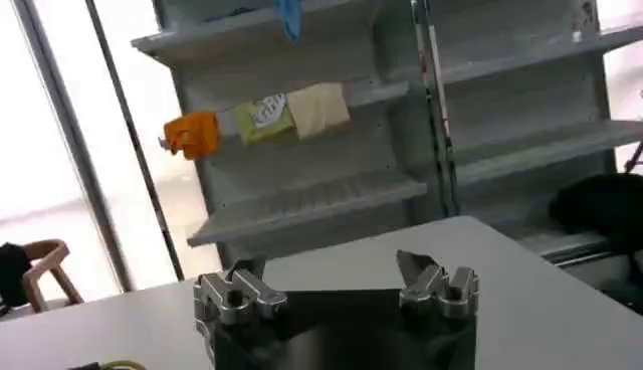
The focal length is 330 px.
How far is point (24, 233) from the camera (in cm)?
186.5
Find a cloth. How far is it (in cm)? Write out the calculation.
Position in the image: (317, 107)
Opposite edges: (293, 117), (344, 100)
Apparent size = sqrt((344 - 293)^2 + (117 - 100)^2) = 54 px
Real size: about 18.3 cm
Depth = focal length * real size / apparent size = 330 * 18.3 / 54 = 111.8 cm
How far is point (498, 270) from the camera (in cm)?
45.1
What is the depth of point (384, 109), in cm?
151.6
